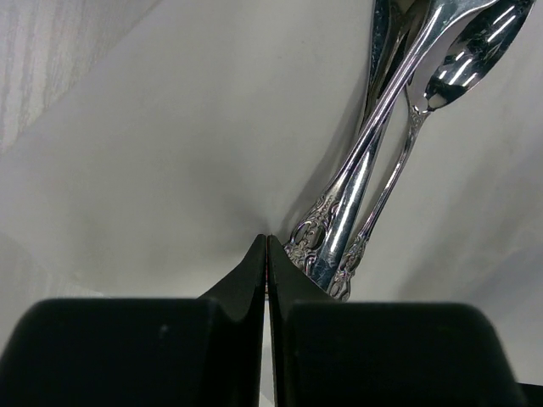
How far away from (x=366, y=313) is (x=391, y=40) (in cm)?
11.9

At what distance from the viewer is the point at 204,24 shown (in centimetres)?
10.8

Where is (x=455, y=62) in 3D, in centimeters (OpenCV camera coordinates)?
(7.1, -5.5, 12.8)

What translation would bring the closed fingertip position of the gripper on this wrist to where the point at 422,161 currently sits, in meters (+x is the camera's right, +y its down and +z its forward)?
(0.072, -0.038, 0.002)

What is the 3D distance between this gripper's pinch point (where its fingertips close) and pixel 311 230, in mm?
22

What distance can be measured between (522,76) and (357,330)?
16.5cm

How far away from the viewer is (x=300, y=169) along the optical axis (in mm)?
138

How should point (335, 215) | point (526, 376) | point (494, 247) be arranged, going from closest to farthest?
point (335, 215) < point (494, 247) < point (526, 376)

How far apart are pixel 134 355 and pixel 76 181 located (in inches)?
4.46

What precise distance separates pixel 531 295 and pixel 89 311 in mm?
276

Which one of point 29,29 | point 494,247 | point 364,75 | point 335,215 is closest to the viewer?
point 29,29

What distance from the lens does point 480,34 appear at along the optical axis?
124mm

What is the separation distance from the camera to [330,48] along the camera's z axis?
11.9 cm

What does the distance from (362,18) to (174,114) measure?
7.5cm

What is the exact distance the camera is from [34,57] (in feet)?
0.341

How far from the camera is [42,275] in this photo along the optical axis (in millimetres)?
138

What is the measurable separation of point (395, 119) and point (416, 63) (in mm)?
23

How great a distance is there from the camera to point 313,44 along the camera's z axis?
0.384 feet

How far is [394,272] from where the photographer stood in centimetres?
18.1

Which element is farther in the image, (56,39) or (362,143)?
(362,143)

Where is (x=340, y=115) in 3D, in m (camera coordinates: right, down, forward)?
(0.027, -0.036, 0.132)

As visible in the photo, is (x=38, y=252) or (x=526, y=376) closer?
(x=38, y=252)

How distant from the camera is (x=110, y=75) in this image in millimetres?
111

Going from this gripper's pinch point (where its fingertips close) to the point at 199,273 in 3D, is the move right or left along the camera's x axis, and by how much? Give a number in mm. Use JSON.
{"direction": "left", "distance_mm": 30}

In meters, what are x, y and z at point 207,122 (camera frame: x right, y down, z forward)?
(-0.024, -0.030, 0.121)

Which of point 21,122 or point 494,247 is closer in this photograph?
point 21,122

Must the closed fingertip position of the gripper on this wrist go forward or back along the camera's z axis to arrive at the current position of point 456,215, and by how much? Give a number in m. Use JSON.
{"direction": "forward", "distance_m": 0.024}
